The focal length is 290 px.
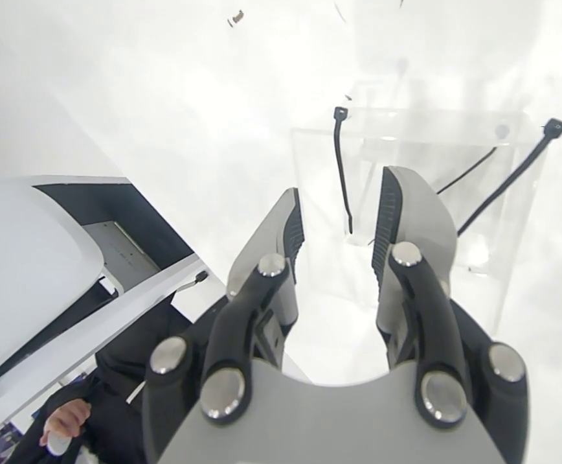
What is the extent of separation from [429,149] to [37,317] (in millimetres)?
364

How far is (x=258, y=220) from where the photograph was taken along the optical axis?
225 mm

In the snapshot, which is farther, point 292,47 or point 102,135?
point 102,135

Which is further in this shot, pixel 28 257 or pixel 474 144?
pixel 28 257

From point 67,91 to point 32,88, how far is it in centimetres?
202.2

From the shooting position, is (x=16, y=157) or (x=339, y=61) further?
(x=16, y=157)

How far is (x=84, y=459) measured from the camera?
42.14 inches

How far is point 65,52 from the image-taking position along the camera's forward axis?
0.248 meters

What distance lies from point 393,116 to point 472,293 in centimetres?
10.8

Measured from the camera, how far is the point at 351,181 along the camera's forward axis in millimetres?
159

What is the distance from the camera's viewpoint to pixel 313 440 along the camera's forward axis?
2.33 inches

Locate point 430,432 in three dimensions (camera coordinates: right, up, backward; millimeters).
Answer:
(28, -37, -56)

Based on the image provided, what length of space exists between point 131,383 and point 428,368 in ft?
3.936

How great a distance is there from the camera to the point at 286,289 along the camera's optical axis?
87mm

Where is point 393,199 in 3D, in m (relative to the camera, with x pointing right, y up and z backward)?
(0.041, 0.012, -0.098)

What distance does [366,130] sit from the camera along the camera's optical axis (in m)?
0.138

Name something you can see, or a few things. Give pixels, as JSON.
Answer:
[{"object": "clear stand", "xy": [434, 135]}, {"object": "long leaning zip tie", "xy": [511, 174]}, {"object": "upright zip tie", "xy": [338, 144]}, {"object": "thinner leaning zip tie", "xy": [469, 170]}]

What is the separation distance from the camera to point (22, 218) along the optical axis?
13.43 inches
